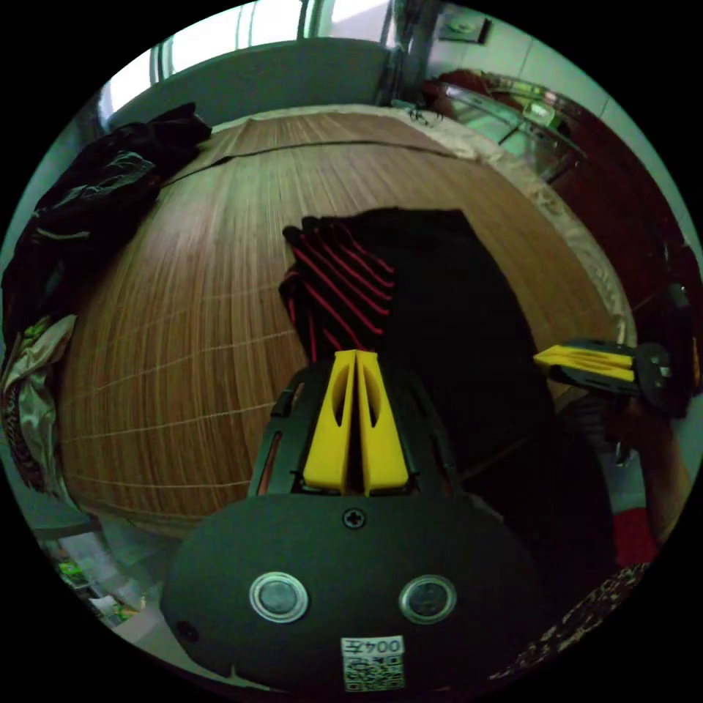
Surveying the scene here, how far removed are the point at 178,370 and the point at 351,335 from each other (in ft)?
0.737

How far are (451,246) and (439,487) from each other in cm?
33.1

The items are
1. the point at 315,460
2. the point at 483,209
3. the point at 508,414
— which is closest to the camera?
the point at 315,460

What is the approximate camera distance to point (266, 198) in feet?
1.049

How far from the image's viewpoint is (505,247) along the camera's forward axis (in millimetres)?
340

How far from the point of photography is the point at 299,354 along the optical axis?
0.753ft

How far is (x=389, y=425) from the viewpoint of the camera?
79 mm

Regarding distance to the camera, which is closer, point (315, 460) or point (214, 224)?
point (315, 460)

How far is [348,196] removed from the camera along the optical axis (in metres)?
0.337

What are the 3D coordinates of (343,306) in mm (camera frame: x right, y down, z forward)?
(-10, -56, 220)

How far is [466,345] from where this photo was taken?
21.6 cm

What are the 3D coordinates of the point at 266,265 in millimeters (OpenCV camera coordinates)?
(-125, -133, 266)

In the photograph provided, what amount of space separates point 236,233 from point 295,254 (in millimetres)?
155

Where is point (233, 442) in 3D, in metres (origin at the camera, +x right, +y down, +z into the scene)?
(-0.129, 0.092, 0.190)

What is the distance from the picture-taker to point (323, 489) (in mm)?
61

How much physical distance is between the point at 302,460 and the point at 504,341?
0.863 feet

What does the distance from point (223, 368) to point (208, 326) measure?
67 mm

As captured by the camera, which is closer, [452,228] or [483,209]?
[452,228]

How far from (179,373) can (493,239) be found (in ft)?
1.992

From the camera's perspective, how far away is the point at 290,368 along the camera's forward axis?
223 millimetres

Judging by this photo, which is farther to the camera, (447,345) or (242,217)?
(242,217)

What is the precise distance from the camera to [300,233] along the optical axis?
0.873ft

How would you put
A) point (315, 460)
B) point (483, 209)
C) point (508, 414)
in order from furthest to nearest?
1. point (483, 209)
2. point (508, 414)
3. point (315, 460)
